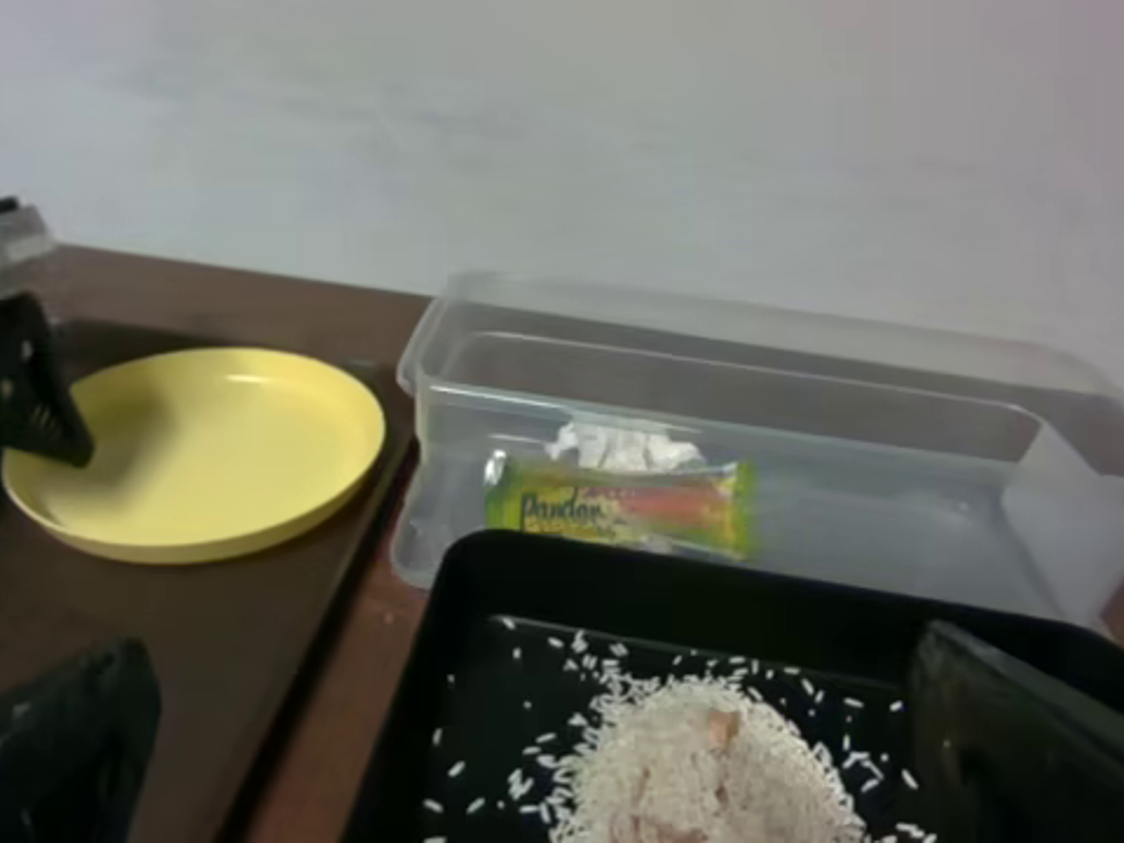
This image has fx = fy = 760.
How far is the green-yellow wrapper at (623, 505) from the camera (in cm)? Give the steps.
Actual size ≈ 12.7 cm
Edge pixels: (486, 499), (748, 512)
Size in the image = √((748 − 486)² + (512 − 499)²) = 262 px
Depth = focal length × actual size / size in the image = 760 × 12.7 / 262 = 36.8 cm
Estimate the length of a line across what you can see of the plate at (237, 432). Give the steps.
Actual size ≈ 17.7 cm
Edge pixels: (5, 456), (375, 456)
Size in the image = 375 − 5 = 370 px
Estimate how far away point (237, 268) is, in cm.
64.5
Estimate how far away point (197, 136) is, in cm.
59.5
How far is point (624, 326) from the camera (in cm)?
39.4
